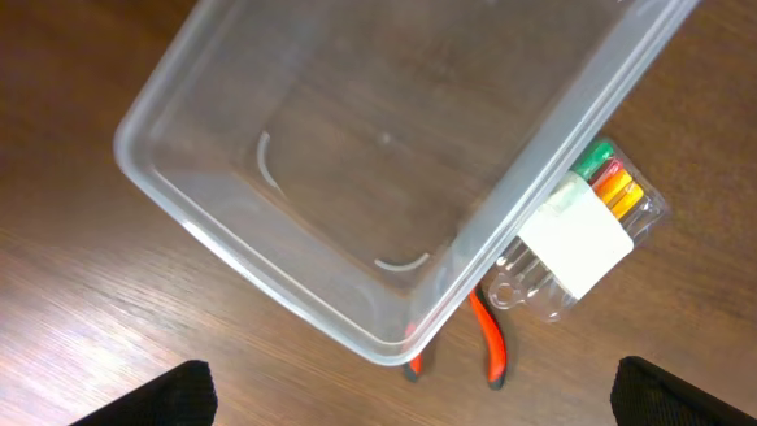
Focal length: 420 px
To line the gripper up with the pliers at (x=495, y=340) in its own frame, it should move 5.4 centimeters right and 12.4 centimeters down.
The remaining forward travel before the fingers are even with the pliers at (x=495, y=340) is 15.9 centimeters.
